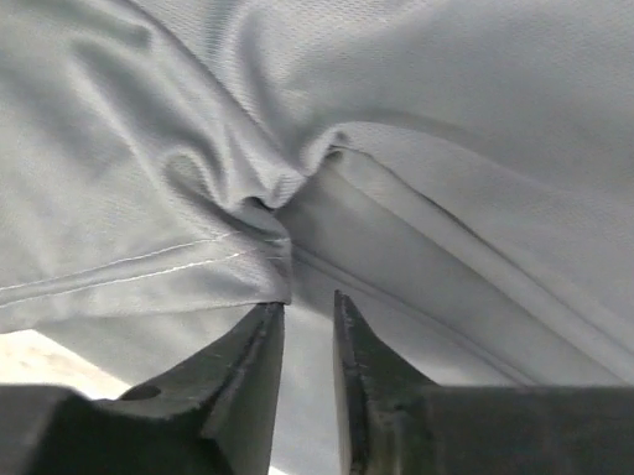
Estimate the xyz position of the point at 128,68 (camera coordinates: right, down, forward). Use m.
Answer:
(-0.060, -0.054, 0.155)

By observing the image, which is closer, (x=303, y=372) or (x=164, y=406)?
(x=164, y=406)

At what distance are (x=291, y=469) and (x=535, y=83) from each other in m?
0.186

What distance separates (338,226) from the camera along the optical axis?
169mm

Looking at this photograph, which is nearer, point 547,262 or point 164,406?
point 164,406

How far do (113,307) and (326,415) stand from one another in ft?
0.315

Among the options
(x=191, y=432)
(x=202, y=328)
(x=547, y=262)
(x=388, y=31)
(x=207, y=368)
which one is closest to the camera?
(x=191, y=432)

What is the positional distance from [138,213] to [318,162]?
0.216ft

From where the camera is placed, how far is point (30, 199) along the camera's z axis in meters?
0.175

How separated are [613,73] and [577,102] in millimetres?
12

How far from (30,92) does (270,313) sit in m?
0.111

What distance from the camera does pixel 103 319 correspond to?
199mm

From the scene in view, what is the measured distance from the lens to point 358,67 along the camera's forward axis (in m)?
0.146

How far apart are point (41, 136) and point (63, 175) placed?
0.57 inches

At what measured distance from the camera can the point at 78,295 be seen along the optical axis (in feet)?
0.605

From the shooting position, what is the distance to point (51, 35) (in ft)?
0.505

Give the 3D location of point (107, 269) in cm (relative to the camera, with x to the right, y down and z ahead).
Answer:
(-7.7, 1.2, 17.9)

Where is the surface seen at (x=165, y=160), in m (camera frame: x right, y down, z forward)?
(-0.049, -0.025, 0.158)

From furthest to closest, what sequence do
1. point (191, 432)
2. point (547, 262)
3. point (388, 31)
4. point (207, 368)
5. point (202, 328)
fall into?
point (202, 328) > point (547, 262) > point (388, 31) > point (207, 368) > point (191, 432)

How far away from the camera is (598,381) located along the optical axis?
17.5cm

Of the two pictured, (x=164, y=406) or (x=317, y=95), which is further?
(x=317, y=95)

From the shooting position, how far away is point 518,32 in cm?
13.6

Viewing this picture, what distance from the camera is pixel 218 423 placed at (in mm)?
74
